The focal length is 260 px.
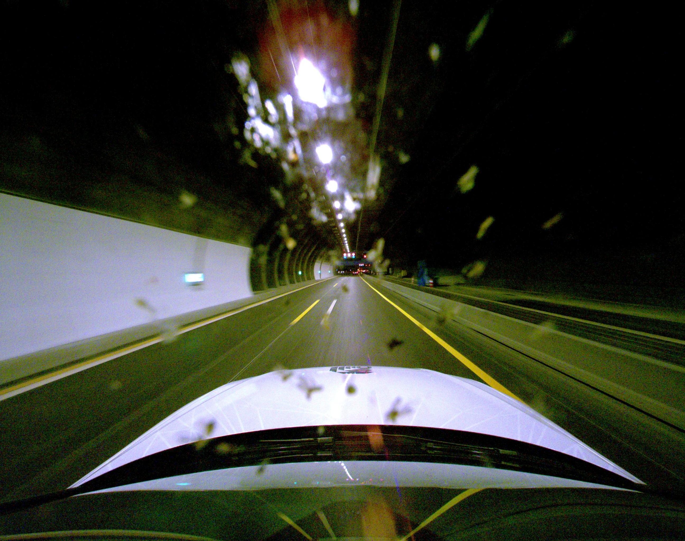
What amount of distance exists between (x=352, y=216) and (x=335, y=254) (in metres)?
34.8

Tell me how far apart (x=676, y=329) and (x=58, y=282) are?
14206 millimetres

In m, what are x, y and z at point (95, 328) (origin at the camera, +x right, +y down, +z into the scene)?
(-6.14, 1.42, 6.24)

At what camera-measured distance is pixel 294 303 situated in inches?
476

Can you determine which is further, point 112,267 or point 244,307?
point 244,307

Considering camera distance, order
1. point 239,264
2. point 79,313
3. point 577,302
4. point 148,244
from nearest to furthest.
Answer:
point 79,313 < point 148,244 < point 577,302 < point 239,264

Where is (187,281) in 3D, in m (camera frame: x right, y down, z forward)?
(-6.30, 0.49, 10.10)

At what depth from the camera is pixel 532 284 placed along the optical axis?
575 inches

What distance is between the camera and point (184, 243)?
9.83 meters

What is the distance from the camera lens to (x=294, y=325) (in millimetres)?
7251

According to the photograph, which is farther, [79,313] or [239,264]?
[239,264]

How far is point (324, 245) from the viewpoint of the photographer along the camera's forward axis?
43.7 m

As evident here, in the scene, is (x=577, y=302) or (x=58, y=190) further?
(x=577, y=302)

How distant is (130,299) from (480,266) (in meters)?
21.6

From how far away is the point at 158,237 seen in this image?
8418mm

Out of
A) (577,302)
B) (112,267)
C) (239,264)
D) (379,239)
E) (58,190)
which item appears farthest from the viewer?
(379,239)

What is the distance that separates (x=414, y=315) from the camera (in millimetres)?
8510

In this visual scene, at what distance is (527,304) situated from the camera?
10.6 meters

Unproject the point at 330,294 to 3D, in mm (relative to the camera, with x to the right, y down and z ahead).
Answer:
(-1100, 1626, 16699)

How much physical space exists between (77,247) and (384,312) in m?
8.56

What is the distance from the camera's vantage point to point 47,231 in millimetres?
5434

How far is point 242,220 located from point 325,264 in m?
45.7

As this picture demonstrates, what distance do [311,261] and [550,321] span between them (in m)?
34.4
